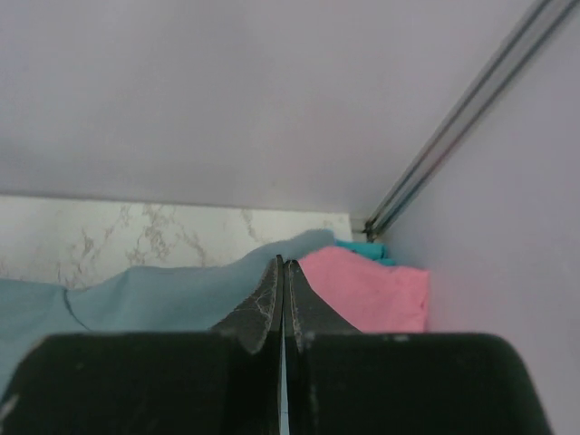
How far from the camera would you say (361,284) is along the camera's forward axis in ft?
1.789

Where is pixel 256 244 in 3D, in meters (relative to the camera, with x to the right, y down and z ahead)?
(-0.056, 0.045, 0.616)

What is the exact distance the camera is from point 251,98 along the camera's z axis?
43.2 cm

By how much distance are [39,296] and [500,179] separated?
630mm

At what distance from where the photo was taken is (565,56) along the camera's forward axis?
331 millimetres

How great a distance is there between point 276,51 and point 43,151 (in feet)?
1.203

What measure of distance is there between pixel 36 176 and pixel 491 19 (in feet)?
2.098

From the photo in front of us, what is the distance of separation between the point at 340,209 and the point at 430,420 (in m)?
0.646

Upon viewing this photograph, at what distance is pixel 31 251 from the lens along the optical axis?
539 mm

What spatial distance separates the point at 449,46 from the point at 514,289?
271mm

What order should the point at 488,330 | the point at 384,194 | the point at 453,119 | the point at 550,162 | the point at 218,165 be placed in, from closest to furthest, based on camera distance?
1. the point at 550,162
2. the point at 488,330
3. the point at 453,119
4. the point at 218,165
5. the point at 384,194

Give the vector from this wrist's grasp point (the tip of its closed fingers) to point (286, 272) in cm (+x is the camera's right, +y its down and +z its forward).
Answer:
(0.1, -0.2, -2.3)

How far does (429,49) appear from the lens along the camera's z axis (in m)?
0.383

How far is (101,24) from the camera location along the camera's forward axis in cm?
34.6

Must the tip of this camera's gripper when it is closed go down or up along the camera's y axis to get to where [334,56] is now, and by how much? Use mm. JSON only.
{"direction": "up", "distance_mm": 198}

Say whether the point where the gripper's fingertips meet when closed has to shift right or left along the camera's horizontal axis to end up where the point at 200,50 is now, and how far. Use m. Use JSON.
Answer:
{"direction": "left", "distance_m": 0.091}

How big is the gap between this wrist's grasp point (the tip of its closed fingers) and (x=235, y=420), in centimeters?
11.0

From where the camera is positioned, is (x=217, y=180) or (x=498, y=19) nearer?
(x=498, y=19)

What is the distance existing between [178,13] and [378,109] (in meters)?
0.257

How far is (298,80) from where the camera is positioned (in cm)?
41.2

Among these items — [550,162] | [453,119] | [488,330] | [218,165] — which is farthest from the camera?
[218,165]

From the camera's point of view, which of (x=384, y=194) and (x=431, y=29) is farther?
(x=384, y=194)

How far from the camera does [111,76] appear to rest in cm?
39.7

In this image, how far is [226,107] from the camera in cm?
44.3

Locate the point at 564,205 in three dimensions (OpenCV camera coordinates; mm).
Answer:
(256, -12, 325)

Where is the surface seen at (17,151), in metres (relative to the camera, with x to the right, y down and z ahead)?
(-0.383, -0.094, 0.496)

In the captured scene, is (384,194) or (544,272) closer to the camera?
(544,272)
